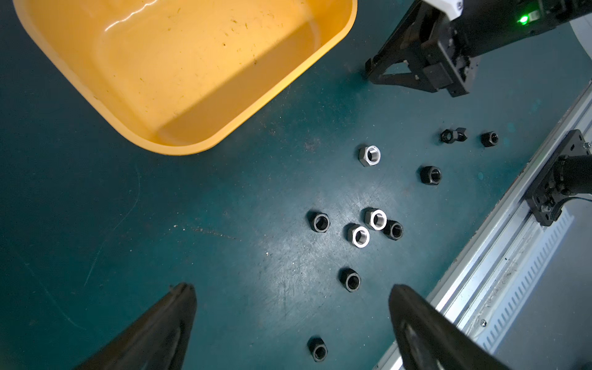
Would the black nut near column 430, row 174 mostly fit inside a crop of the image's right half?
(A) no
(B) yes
(B)
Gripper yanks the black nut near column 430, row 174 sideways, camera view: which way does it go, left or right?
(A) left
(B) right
(A)
